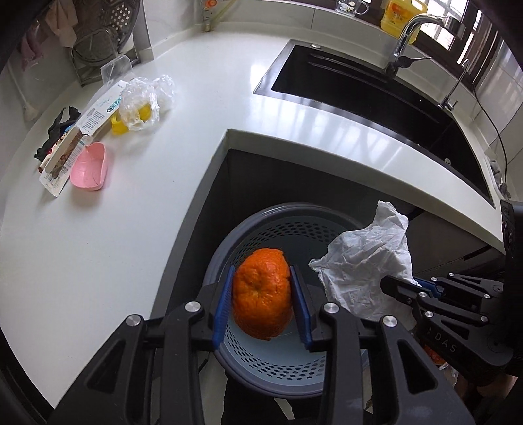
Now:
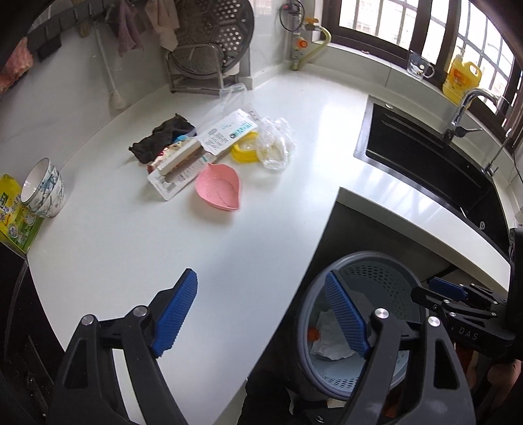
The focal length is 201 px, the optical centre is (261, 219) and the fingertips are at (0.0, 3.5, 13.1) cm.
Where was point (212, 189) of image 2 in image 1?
[89, 172]
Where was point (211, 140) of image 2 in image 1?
[89, 121]
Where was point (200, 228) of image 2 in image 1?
[75, 216]
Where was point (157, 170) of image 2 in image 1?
[44, 169]
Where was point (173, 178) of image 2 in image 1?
[59, 172]
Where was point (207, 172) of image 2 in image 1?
[85, 156]
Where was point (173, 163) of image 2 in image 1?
[55, 157]
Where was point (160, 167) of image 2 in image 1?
[46, 165]
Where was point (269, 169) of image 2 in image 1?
[137, 131]
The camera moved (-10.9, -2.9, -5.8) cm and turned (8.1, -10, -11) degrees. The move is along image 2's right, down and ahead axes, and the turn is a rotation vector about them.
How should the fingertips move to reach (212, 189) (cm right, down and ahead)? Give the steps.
Match in image 1: (89, 172)
Lens distortion: too large to triangulate
Estimated depth ~ 29.6 cm
Right of the camera = (x - centre x) * depth / focal length = (212 - 261) * 29.6 / 201 = -7.2 cm
Down from the camera = (y - centre y) * depth / focal length = (189 - 219) * 29.6 / 201 = -4.4 cm
Offset = (right, down, depth) - fingertips = (-7.2, -4.4, 29.6) - (0.0, 3.5, 13.1) = (-7.2, -7.9, 16.5) cm
Between the fingers? no
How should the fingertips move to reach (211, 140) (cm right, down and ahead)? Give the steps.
Match in image 1: (89, 121)
Lens distortion: too large to triangulate
Estimated depth ~ 31.0 cm
Right of the camera ~ -8.3 cm
Down from the camera ~ -13.2 cm
Offset = (right, down, depth) - fingertips = (-8.3, -13.2, 31.0) - (0.0, 3.5, 13.1) = (-8.3, -16.7, 17.9) cm
Between the fingers? no
